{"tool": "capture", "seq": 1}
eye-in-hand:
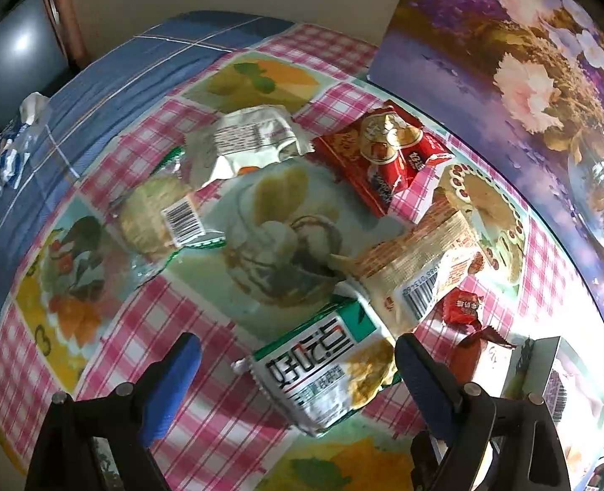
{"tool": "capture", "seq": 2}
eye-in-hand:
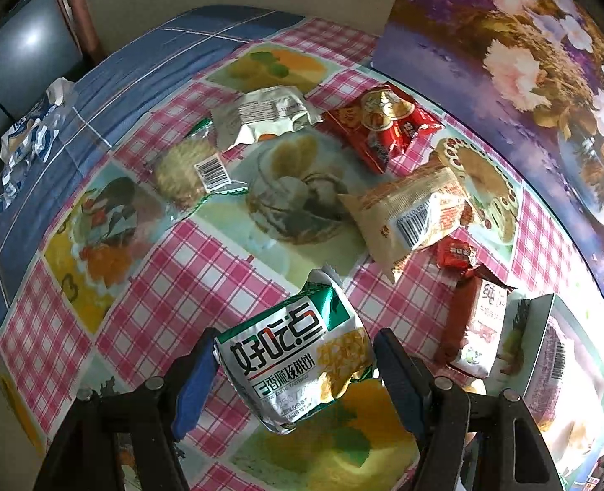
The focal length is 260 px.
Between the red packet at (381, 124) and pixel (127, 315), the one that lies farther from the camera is the red packet at (381, 124).
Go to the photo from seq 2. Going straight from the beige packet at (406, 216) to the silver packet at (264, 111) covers 13.8 centimetres.
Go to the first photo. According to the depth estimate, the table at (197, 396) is 11.8 centimetres from the camera.
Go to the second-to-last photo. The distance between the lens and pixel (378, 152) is 15.4 centimetres.
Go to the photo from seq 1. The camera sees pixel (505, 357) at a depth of 11.8 centimetres.
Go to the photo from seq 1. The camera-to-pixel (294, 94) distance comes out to 21.2 centimetres.
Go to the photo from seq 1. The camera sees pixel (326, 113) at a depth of 20.4 centimetres.
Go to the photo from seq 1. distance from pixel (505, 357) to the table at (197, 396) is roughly 19.6 centimetres
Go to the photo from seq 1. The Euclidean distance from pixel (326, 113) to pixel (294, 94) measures 3.9 centimetres.
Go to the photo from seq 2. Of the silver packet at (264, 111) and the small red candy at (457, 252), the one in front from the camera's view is the small red candy.
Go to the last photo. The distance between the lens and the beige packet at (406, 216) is 14.4 centimetres.
